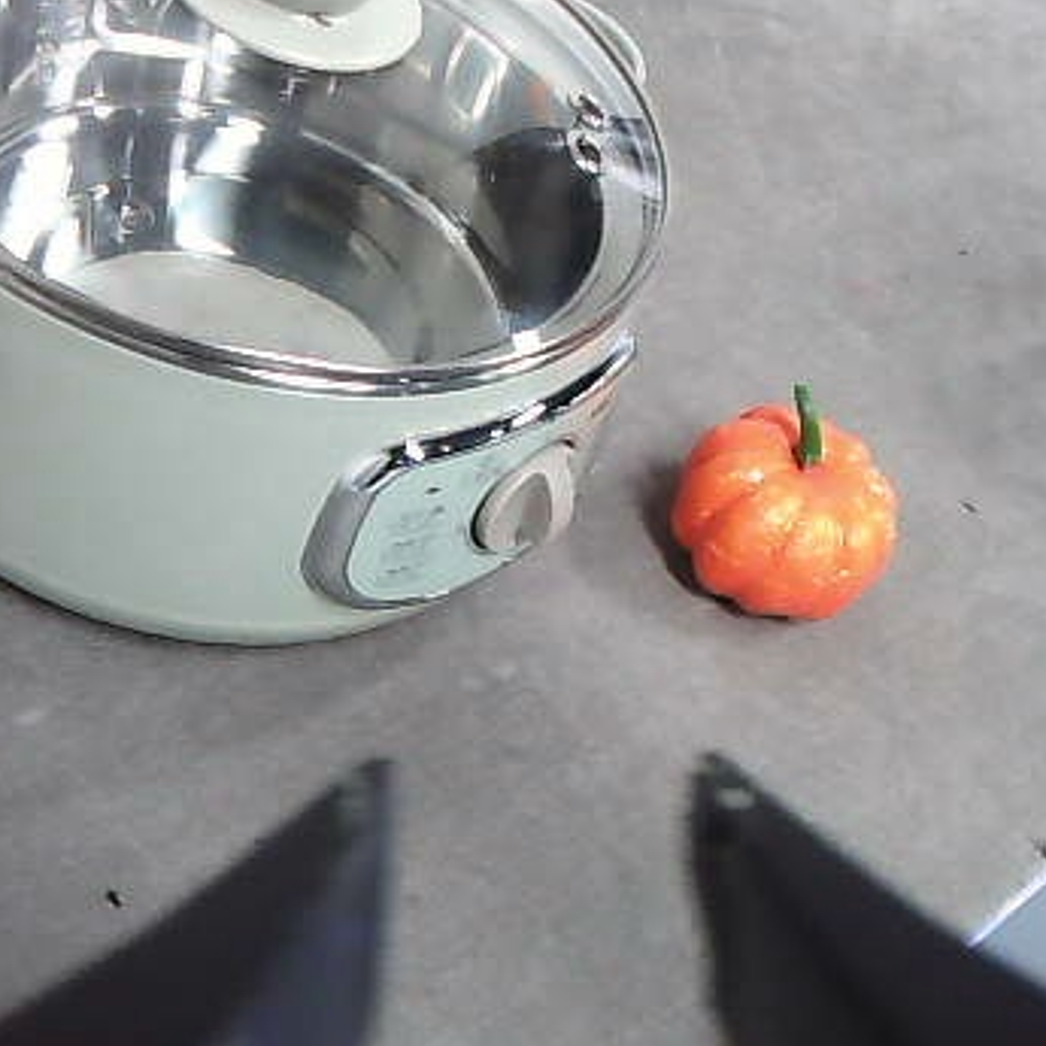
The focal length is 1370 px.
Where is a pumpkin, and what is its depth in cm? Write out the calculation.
Pixel: (786, 513)
Edges: (720, 426), (845, 606)
Apparent size = √((845 − 720)² + (606 − 426)²) = 219 px
Actual size ≈ 8.0 cm
Distance from the camera = focal length × actual size / apparent size = 1370 × 8.0 / 219 = 50.0 cm
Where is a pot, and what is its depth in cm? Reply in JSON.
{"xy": [101, 477], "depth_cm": 35.8}
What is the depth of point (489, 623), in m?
0.47
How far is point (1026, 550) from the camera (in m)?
0.59
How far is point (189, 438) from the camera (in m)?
0.34
